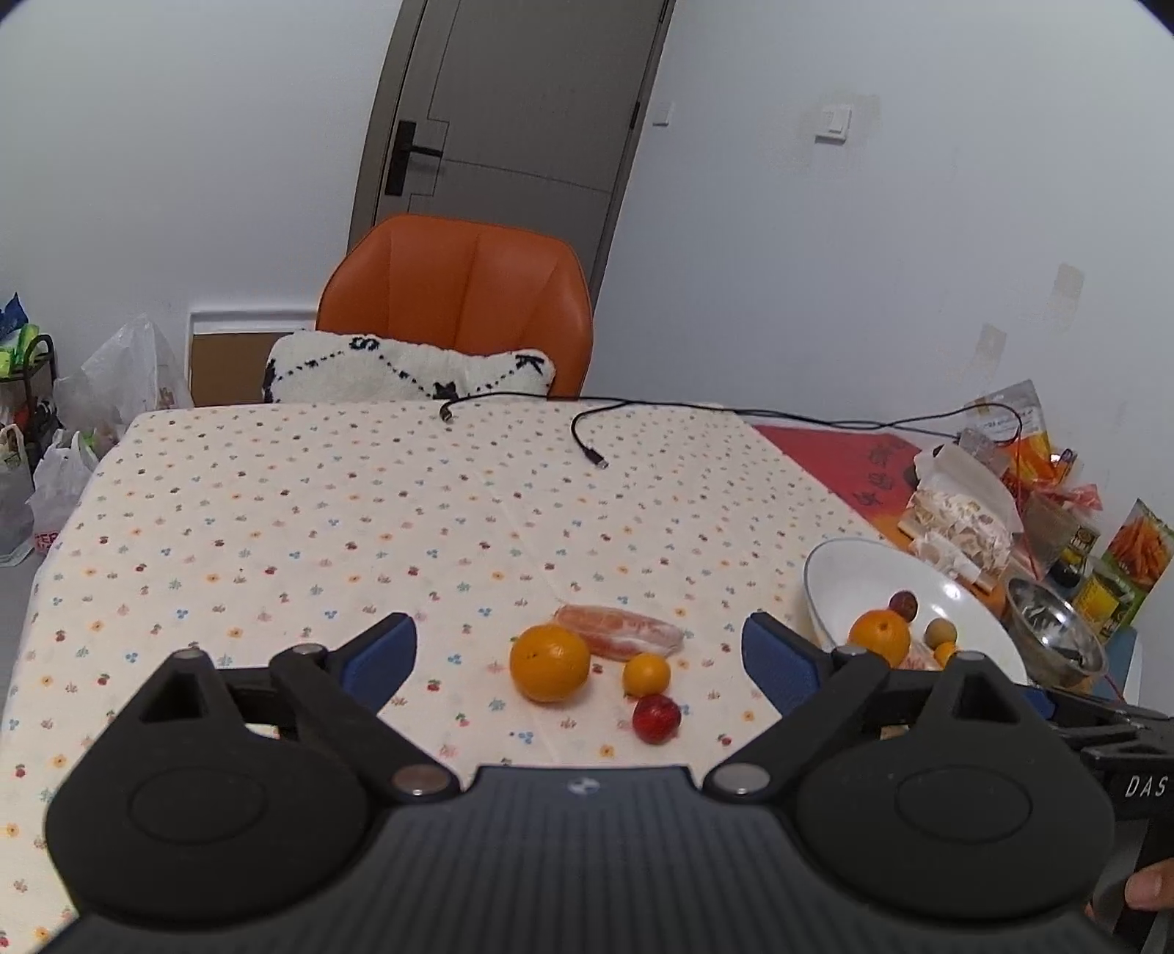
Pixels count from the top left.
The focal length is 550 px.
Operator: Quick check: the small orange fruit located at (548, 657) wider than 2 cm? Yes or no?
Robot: Yes.
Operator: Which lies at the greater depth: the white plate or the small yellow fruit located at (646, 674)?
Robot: The white plate.
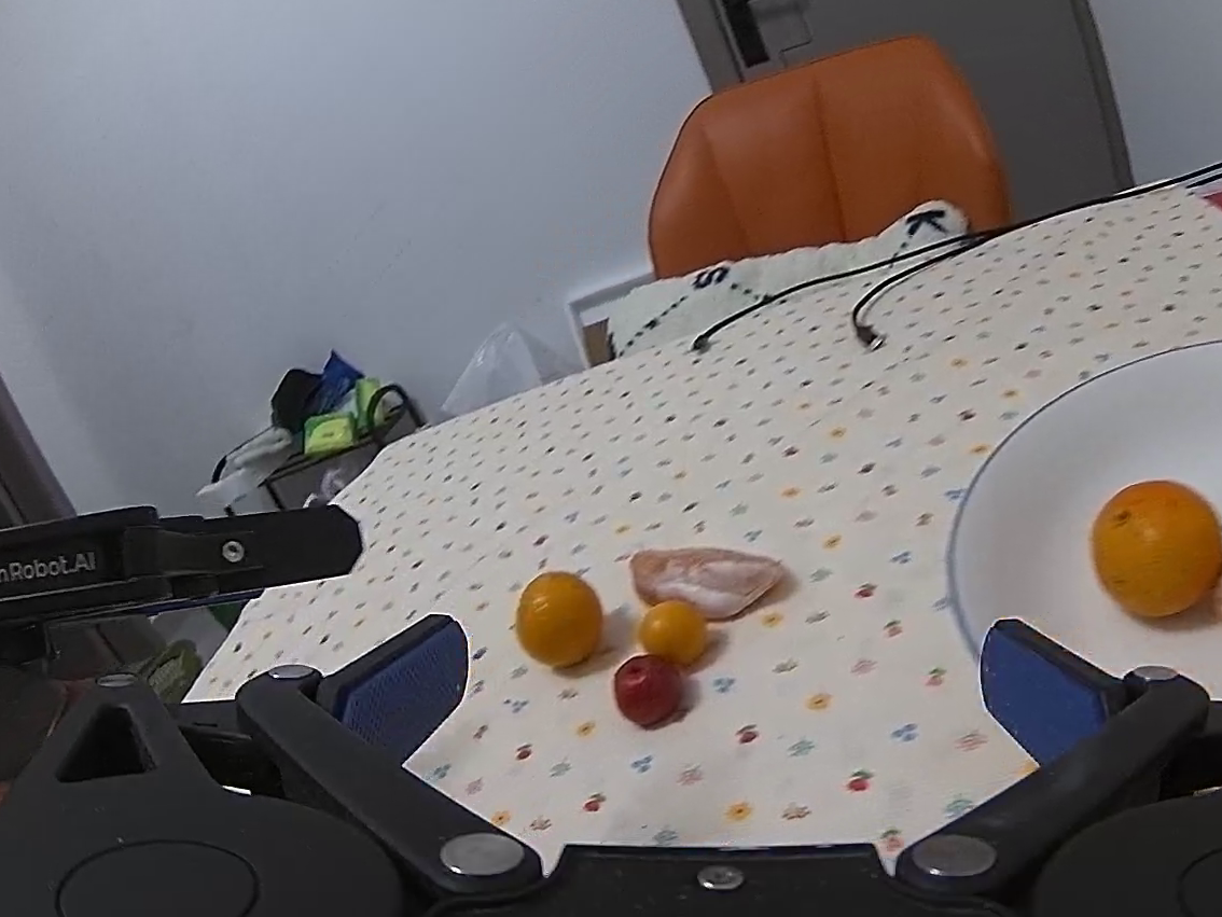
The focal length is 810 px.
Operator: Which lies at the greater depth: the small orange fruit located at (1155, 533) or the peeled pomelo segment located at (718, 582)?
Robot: The peeled pomelo segment.
